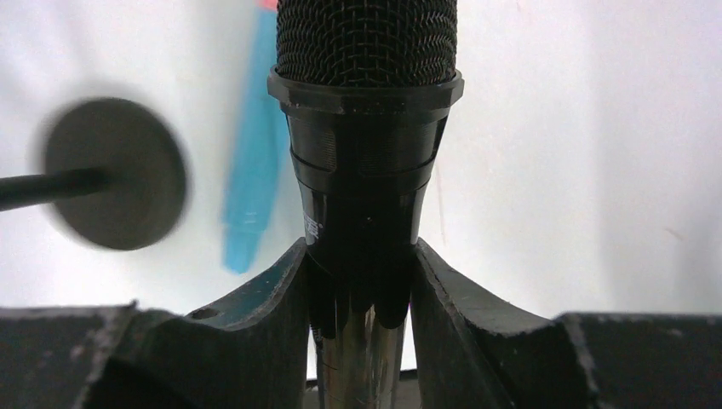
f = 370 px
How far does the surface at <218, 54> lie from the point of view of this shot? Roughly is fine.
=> About 10 in.
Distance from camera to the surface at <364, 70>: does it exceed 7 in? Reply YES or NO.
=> NO.
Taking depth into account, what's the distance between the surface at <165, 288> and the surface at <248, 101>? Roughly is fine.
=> About 6 in.
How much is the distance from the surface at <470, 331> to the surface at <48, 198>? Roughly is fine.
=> About 10 in.
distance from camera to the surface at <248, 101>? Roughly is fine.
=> About 10 in.
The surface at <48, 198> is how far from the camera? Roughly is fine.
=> About 8 in.
